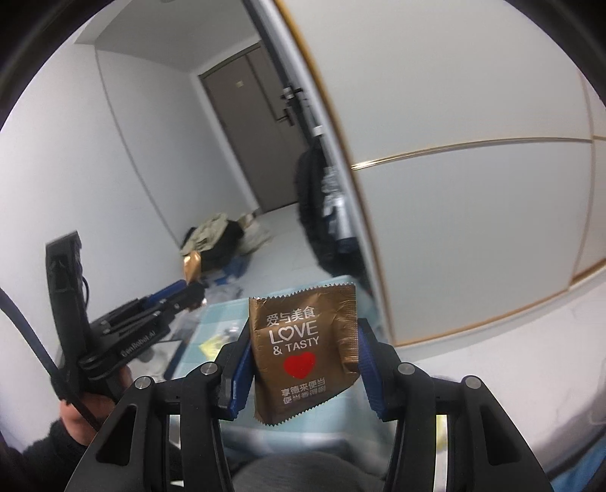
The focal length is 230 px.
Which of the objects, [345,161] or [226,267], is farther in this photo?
[226,267]

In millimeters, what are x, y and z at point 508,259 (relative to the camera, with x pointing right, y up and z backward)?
(509, 8, -432)

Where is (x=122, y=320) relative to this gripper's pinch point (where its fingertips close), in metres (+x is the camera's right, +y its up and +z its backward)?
(-0.189, -0.022, -0.047)

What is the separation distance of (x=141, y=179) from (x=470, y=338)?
1.94 meters

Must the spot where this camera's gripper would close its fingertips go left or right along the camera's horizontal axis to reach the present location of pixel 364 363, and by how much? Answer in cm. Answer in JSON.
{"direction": "right", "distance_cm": 2.3}

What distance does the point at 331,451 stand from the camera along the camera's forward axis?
0.26m

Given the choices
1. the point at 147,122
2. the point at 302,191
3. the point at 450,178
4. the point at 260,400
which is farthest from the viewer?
the point at 147,122

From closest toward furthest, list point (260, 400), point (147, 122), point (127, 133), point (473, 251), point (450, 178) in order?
point (260, 400) → point (450, 178) → point (473, 251) → point (127, 133) → point (147, 122)

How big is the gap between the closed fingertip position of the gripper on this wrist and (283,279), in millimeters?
1306

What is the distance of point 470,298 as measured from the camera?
1.711ft

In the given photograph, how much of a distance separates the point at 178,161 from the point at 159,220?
59.9cm

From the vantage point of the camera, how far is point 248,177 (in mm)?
2550

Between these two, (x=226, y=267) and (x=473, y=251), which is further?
(x=226, y=267)

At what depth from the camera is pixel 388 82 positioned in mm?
280

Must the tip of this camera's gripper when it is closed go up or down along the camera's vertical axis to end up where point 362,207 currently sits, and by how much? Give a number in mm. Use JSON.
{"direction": "up", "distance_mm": 139}

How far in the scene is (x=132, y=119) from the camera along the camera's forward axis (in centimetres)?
109.0

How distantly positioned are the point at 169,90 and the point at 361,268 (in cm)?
234.5

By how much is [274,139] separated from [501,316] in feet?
8.17

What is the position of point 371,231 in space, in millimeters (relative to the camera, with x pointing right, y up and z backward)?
(127, 61, -450)

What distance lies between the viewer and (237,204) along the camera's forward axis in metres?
2.40

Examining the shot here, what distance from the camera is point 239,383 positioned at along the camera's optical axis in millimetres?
75

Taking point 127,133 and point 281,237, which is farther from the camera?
point 281,237

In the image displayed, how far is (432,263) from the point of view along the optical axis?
0.47 meters

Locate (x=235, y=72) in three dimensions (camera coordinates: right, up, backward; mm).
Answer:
(-795, 2073, -1832)

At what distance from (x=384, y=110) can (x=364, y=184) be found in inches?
5.59

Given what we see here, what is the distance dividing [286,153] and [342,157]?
7.339 ft

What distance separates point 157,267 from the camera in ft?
4.12
